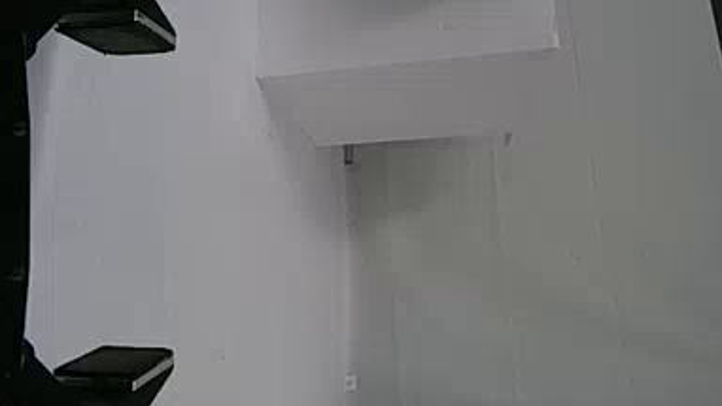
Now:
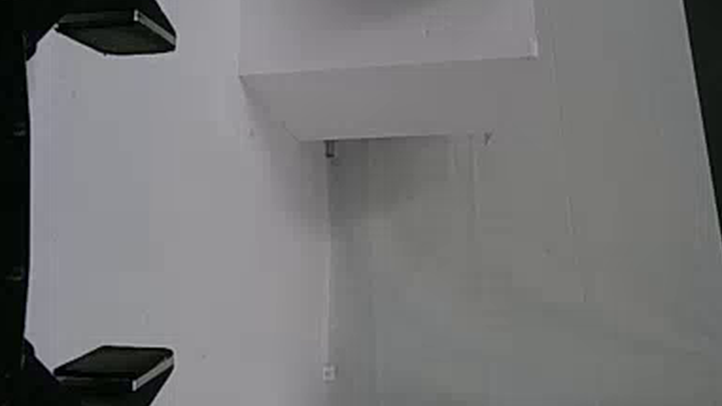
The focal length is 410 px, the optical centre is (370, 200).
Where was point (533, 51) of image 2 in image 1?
[554, 43]
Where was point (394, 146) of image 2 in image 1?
[412, 151]
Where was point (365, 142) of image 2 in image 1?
[383, 148]
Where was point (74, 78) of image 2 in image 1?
[89, 75]
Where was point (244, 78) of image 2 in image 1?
[261, 80]
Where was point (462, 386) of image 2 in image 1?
[487, 396]
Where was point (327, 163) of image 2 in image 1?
[346, 170]
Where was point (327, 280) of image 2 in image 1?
[347, 287]
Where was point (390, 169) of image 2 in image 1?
[409, 174]
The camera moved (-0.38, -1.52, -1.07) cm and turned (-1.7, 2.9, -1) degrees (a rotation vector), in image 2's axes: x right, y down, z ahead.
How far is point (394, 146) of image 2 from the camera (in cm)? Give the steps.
Match in image 1: (412, 151)
Lens distortion: small
With the camera's turn undone = (412, 151) rotated by (1.7, -2.9, 1) degrees = (392, 139)
Parallax in y = 139 - 146 = -7 px, too small to triangulate
Depth ~ 111.4 cm
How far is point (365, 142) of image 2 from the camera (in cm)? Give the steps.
Match in image 1: (383, 148)
Lens distortion: small
With the camera's turn undone = (383, 148) rotated by (1.7, -2.9, 1) degrees = (363, 136)
Parallax in y = 136 - 142 = -6 px, too small to triangulate
Depth ~ 112.3 cm
